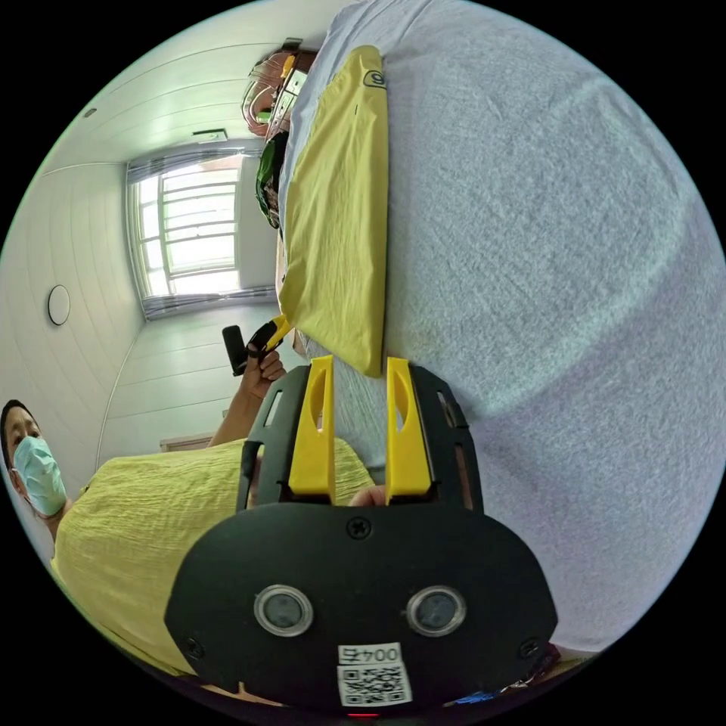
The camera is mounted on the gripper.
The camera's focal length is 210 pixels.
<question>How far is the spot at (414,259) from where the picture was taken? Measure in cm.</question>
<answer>15.6 cm</answer>
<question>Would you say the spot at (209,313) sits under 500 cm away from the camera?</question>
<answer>yep</answer>
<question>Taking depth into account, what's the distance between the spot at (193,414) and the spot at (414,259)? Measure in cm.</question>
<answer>295.0 cm</answer>
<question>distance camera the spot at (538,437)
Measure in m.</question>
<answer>0.087 m</answer>
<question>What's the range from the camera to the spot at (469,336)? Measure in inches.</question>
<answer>4.9 in</answer>
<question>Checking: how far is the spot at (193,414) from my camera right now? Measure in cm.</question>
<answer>206.4 cm</answer>
